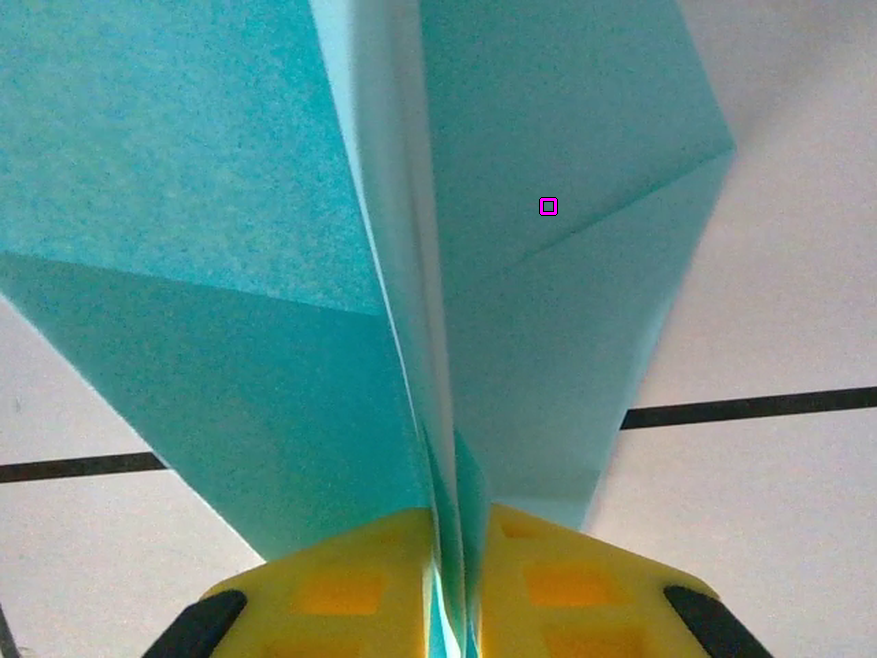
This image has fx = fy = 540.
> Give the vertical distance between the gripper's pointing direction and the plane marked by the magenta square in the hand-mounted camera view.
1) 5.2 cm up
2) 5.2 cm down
1) 5.2 cm up
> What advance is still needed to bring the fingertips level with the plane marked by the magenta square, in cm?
2.0 cm
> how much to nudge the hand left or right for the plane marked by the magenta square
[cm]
1.6 cm right
